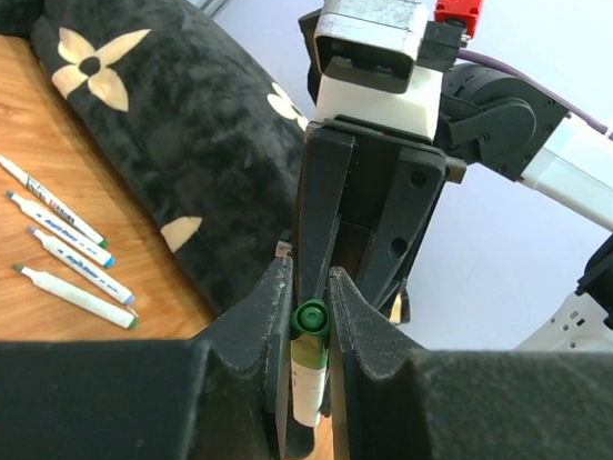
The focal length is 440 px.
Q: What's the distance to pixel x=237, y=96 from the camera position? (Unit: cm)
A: Maybe 52.8 centimetres.
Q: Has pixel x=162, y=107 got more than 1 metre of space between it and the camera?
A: No.
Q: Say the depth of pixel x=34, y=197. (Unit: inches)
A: Pixel x=34, y=197 sits about 16.6 inches away.
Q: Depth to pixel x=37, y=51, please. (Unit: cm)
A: 55.9 centimetres or so.
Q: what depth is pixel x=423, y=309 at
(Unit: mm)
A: Its depth is about 776 millimetres.
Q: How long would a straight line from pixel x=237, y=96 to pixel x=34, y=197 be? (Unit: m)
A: 0.247 metres
